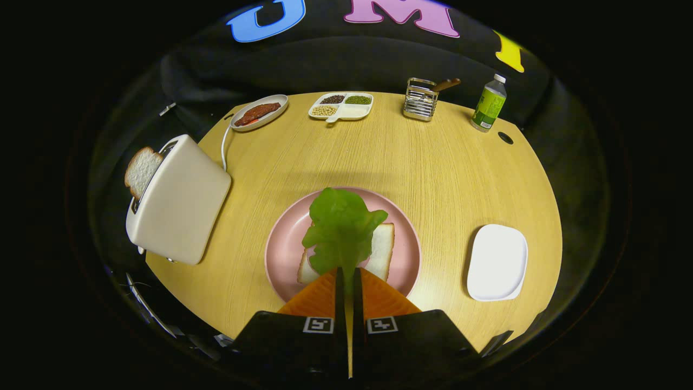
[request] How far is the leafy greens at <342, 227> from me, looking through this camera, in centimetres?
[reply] Approximately 16.8 centimetres
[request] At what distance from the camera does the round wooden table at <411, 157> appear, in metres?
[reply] Approximately 0.321 metres
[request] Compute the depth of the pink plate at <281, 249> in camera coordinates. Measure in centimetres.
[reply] Approximately 22.9 centimetres
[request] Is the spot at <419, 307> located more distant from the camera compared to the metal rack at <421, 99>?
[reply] No
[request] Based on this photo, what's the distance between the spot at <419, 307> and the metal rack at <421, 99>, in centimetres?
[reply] Approximately 46.9 centimetres
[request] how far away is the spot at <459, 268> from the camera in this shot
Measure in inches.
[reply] Approximately 8.3 inches
